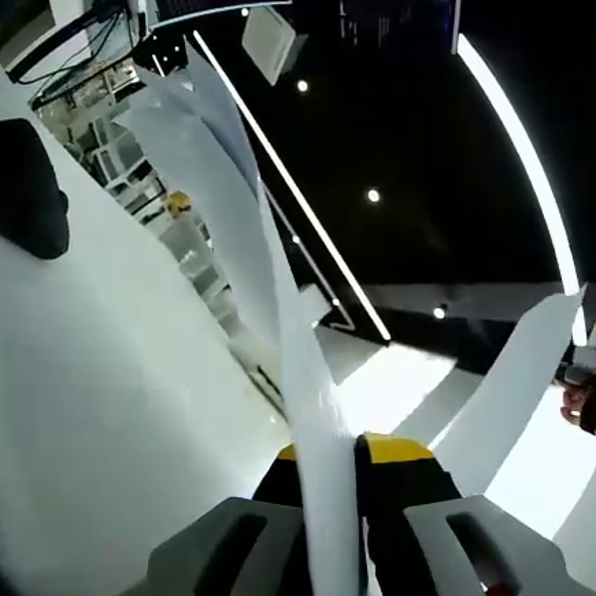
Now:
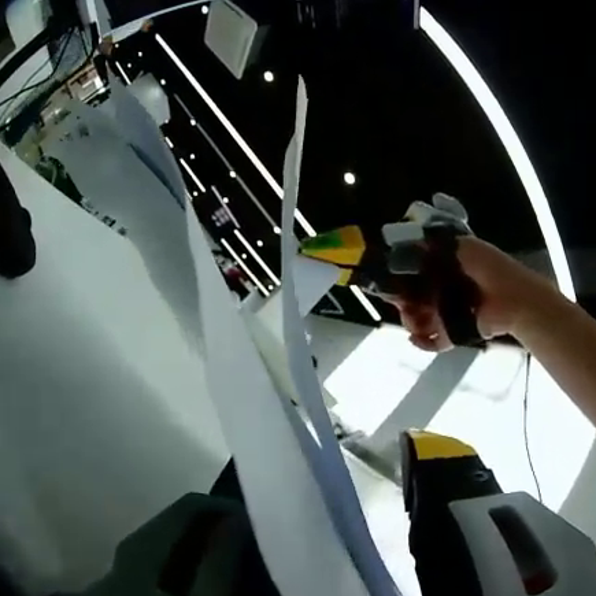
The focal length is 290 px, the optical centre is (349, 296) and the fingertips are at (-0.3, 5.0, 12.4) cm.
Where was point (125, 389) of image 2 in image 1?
[143, 392]
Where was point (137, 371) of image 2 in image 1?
[157, 374]
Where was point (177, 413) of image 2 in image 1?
[191, 419]
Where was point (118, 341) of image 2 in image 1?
[140, 342]
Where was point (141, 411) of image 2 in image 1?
[156, 416]
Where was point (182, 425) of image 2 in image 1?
[195, 432]
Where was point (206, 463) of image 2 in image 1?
[212, 472]
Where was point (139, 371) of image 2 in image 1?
[158, 375]
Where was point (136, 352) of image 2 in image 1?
[155, 354]
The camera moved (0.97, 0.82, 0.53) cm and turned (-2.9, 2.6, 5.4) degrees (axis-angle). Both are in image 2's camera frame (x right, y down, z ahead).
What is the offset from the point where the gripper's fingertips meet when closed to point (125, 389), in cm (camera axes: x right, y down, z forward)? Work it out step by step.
Match in image 1: (143, 392)
Lens distortion: too large to triangulate
Estimated depth: about 14.3 cm
Right of the camera: about -15.0 cm
Down from the camera: about 6.2 cm
From the fingertips = (right, down, depth) - fingertips = (-15.0, 6.2, 14.3) - (-0.3, 5.0, 12.4) = (-14.7, 1.2, 1.9) cm
Is that point where the fingertips would close? no
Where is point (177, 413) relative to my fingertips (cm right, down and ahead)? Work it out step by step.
Match in image 1: (191, 419)
Lens distortion: too large to triangulate
Estimated depth: about 19.3 cm
Right of the camera: about -14.1 cm
Down from the camera: about 9.5 cm
From the fingertips = (right, down, depth) - fingertips = (-14.1, 9.5, 19.3) - (-0.3, 5.0, 12.4) = (-13.8, 4.5, 6.9) cm
Is that point where the fingertips would close? no
